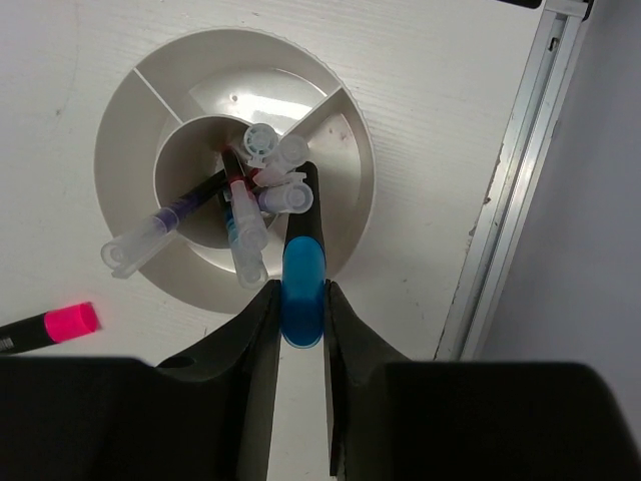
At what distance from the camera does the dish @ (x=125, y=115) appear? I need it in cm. around 20.9 cm
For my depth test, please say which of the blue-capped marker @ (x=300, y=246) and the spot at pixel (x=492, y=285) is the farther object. the spot at pixel (x=492, y=285)
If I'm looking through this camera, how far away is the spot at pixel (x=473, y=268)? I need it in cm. around 31.1 cm
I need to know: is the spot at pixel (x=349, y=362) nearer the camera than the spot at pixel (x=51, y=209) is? yes
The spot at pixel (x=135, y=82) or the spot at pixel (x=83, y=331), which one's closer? the spot at pixel (x=135, y=82)
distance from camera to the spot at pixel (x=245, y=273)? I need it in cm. around 14.6 cm
